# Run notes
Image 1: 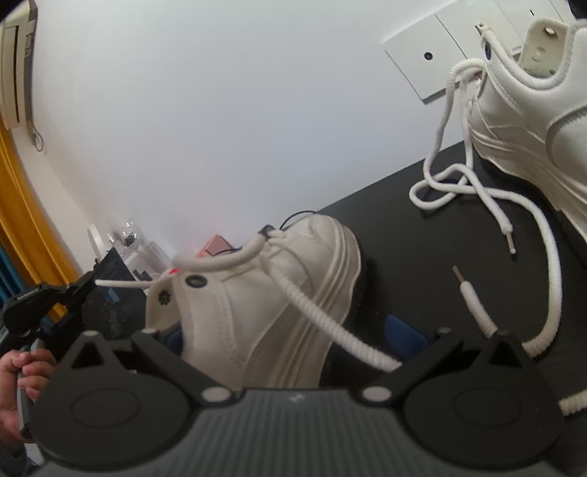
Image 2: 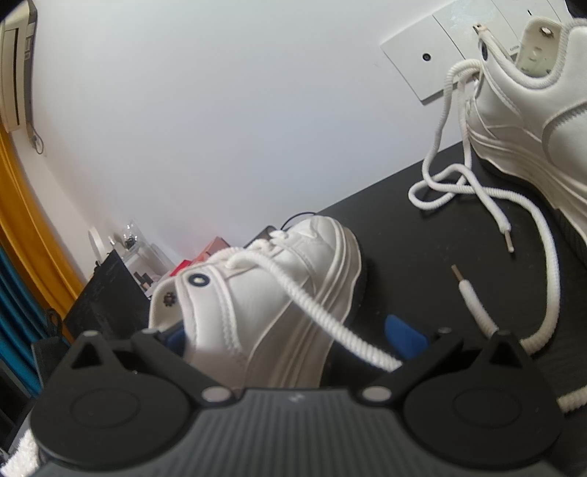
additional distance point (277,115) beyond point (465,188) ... 0.19 meters
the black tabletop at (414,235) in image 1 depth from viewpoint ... 0.22 meters
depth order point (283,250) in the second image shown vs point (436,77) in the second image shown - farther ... point (436,77) in the second image shown
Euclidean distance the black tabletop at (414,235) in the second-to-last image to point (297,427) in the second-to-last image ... 0.20 meters
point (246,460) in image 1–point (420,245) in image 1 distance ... 0.20 meters
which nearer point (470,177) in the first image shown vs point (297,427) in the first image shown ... point (297,427) in the first image shown
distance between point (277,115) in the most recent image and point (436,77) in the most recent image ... 0.24 meters
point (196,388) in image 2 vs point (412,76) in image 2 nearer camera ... point (196,388) in image 2
